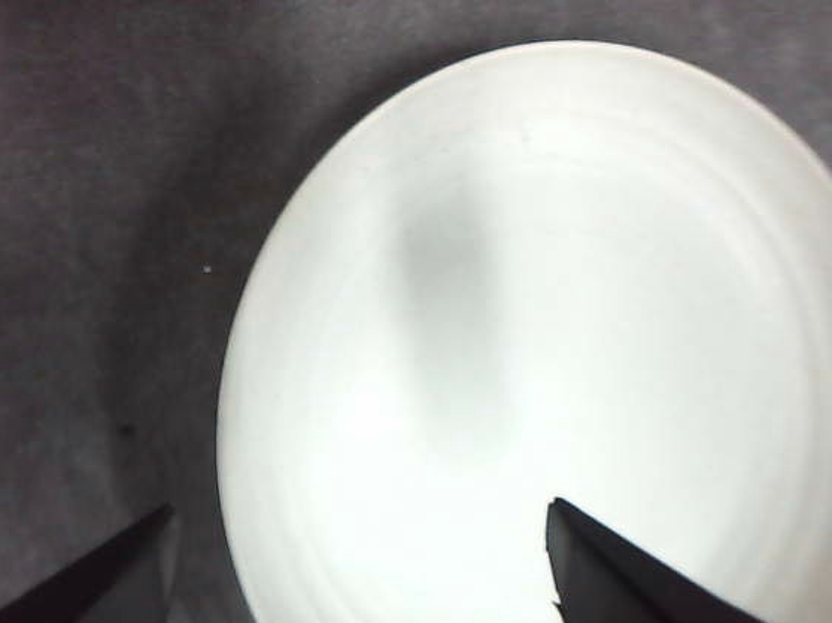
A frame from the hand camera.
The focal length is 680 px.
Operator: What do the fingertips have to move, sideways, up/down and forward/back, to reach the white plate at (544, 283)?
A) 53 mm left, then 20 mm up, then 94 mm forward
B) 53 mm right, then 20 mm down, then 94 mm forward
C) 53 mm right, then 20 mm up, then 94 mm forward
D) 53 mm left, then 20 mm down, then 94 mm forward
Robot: C)
